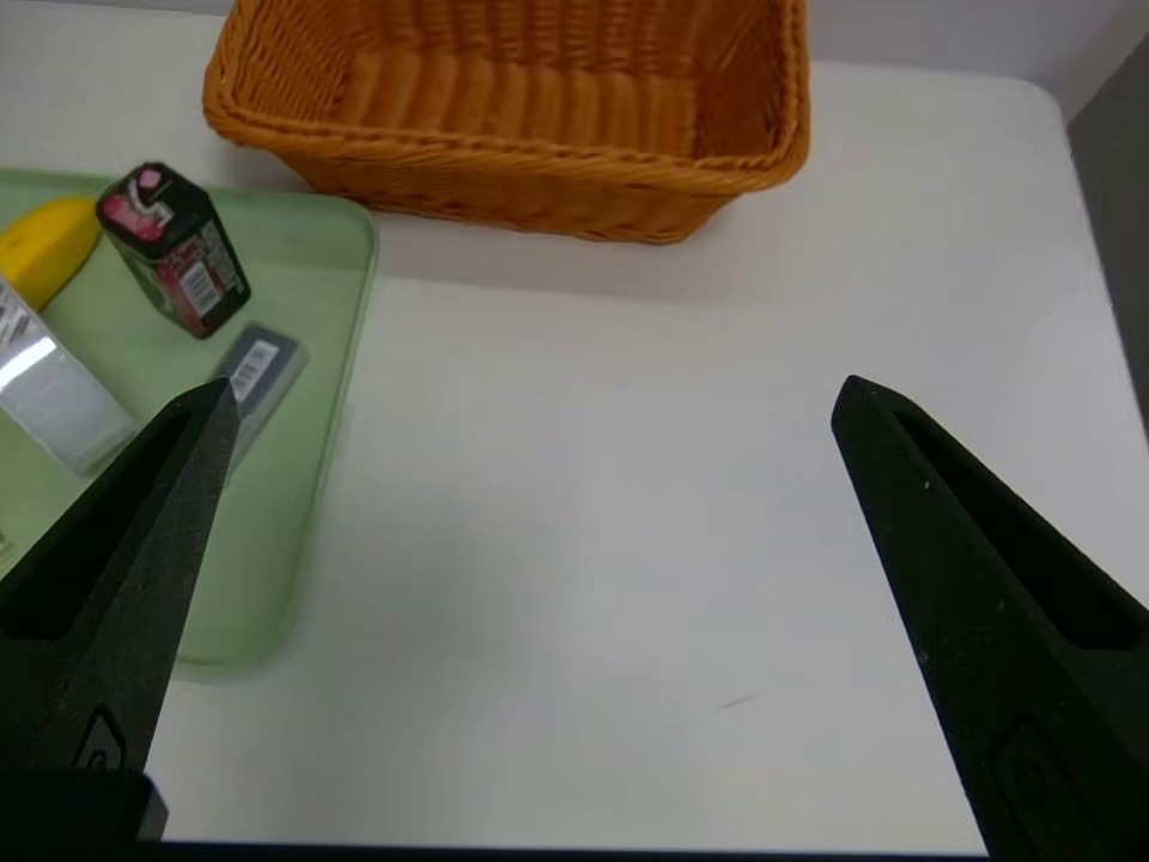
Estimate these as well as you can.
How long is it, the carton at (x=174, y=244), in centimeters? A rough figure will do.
8 cm
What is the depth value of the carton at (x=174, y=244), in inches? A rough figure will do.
14 in
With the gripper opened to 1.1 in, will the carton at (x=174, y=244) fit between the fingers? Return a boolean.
false
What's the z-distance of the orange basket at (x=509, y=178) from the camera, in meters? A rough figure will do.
0.39 m
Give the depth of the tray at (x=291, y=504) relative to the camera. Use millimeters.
376 mm
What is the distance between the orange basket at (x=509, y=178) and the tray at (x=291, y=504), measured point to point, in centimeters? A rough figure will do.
20 cm
